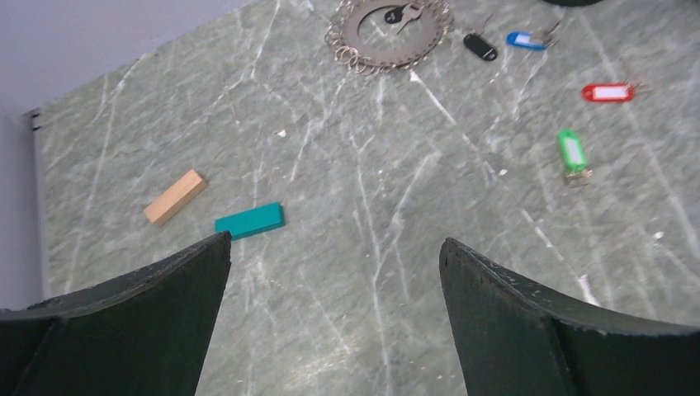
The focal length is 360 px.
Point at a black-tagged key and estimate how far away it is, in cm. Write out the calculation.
Location: (477, 44)
Opposite edges: (466, 36), (495, 59)
Apparent span = sqrt((495 - 466)^2 + (59 - 36)^2) = 37 px
True span: about 4.8 cm
Depth = focal length * true span / apparent span = 360 * 4.8 / 37 = 46.7 cm
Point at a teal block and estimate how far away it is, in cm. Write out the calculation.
Location: (261, 219)
Opposite edges: (217, 232), (283, 213)
Apparent span = sqrt((283 - 217)^2 + (232 - 213)^2) = 69 px
True span: about 7.7 cm
Depth = focal length * true span / apparent span = 360 * 7.7 / 69 = 40.2 cm
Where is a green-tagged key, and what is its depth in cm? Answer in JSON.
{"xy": [577, 172], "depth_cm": 35.3}
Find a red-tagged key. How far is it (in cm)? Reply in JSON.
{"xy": [598, 92], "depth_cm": 38.3}
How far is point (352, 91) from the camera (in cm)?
45.1
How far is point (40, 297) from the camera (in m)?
0.429
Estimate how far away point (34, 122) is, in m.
0.565
